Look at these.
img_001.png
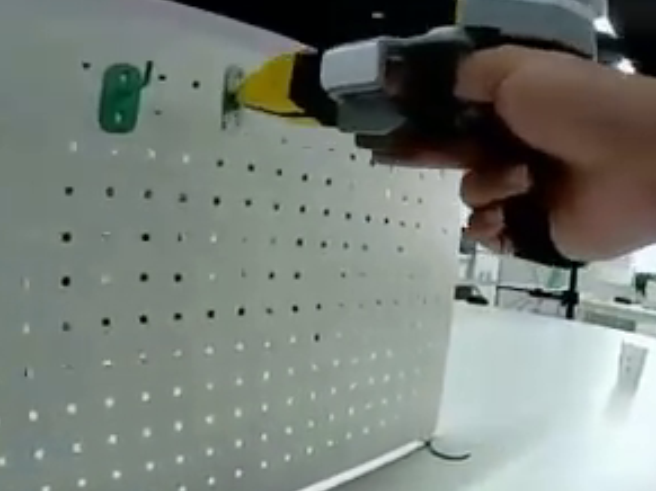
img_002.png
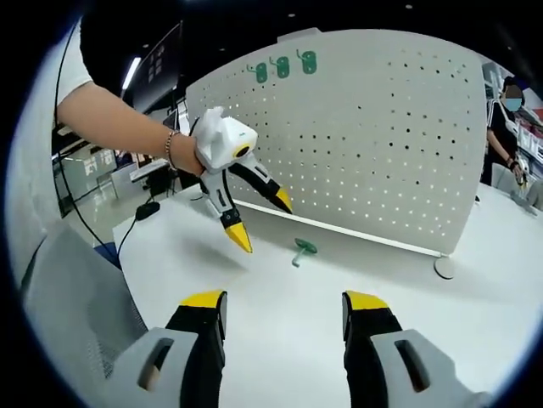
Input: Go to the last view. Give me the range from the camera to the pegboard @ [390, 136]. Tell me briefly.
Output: It's about 22 cm away.
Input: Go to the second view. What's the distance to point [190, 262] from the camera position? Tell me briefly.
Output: Maybe 29 cm.
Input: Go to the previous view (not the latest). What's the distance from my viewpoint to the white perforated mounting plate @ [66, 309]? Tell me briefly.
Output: Close to 25 cm.
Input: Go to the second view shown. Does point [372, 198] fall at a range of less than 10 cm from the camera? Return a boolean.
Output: false
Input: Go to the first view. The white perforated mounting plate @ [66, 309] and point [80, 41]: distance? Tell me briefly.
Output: Approximately 16 cm.
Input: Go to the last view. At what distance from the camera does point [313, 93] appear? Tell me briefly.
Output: Approximately 25 cm.
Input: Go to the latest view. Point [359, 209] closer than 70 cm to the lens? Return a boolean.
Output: true
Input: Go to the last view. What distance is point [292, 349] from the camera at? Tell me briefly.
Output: Around 15 cm.
